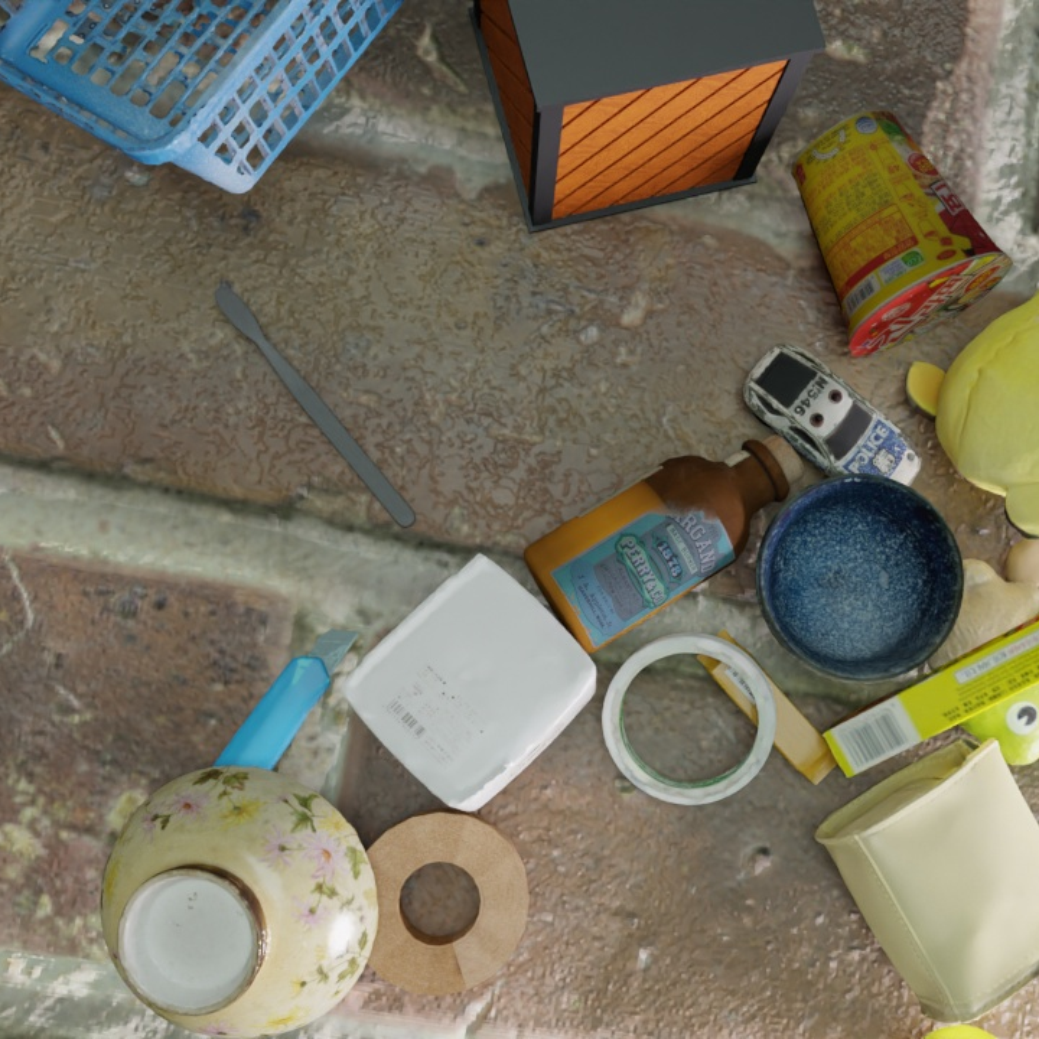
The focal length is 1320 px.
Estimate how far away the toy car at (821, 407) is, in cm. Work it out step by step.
Edge pixels: (759, 359), (910, 485)
Real size ≈ 11.3 cm
Size in the image = sqrt((910 - 759)^2 + (485 - 359)^2) = 197 px
Depth = focal length * real size / size in the image = 1320 * 11.3 / 197 = 75.7 cm
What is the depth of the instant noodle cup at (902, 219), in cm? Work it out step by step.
Edge pixels: (840, 122), (938, 321)
Real size ≈ 12.6 cm
Size in the image = sqrt((938 - 840)^2 + (321 - 122)^2) = 222 px
Depth = focal length * real size / size in the image = 1320 * 12.6 / 222 = 74.9 cm
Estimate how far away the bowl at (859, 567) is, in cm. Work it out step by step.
Edge pixels: (755, 577), (963, 577)
Real size ≈ 11.6 cm
Size in the image = 963 - 755 = 208 px
Depth = focal length * real size / size in the image = 1320 * 11.6 / 208 = 73.6 cm
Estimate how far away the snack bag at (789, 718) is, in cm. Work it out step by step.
Edge pixels: (704, 655), (819, 782)
Real size ≈ 9.6 cm
Size in the image = sqrt((819 - 704)^2 + (782 - 655)^2) = 171 px
Depth = focal length * real size / size in the image = 1320 * 9.6 / 171 = 74.1 cm
